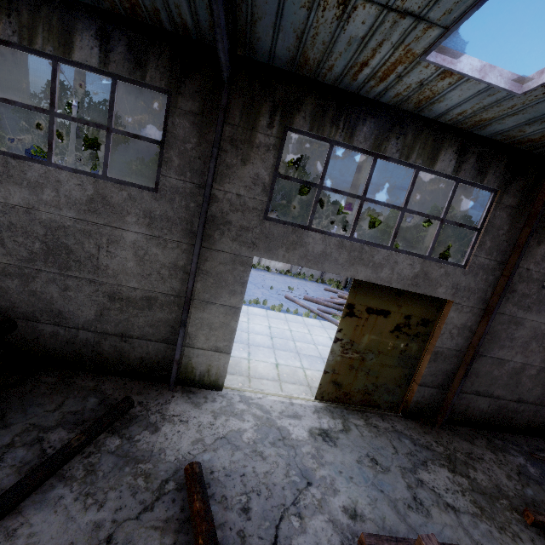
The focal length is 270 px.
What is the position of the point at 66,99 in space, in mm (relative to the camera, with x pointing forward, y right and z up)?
(21688, -16367, 13792)

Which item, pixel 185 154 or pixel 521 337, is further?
pixel 521 337

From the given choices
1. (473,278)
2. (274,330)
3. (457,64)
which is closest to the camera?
(457,64)

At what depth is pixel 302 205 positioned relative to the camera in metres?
24.3

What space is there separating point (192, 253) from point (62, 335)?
381 cm

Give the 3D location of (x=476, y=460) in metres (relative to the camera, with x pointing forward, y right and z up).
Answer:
(7.37, 5.51, -5.08)

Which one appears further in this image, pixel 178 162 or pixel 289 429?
pixel 289 429

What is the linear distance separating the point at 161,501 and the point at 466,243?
105 feet

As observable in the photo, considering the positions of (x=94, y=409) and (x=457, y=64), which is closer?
(x=457, y=64)

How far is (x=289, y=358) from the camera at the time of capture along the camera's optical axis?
10.3 metres

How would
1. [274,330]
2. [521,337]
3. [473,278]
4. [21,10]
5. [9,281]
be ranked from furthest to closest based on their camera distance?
[274,330] > [521,337] > [473,278] > [9,281] > [21,10]

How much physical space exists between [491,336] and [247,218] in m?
7.75

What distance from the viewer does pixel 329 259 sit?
6820 mm

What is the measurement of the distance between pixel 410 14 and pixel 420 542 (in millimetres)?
7076

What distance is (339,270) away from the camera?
272 inches

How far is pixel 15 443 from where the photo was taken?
4.92 metres

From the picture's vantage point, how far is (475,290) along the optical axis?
7.44m

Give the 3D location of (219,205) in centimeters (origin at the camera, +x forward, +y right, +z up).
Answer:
(625, -122, 153)

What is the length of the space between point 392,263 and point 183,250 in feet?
17.1

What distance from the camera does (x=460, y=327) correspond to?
7695 mm

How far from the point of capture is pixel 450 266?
23.6 feet

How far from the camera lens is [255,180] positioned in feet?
20.3

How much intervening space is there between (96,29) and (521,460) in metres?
14.8
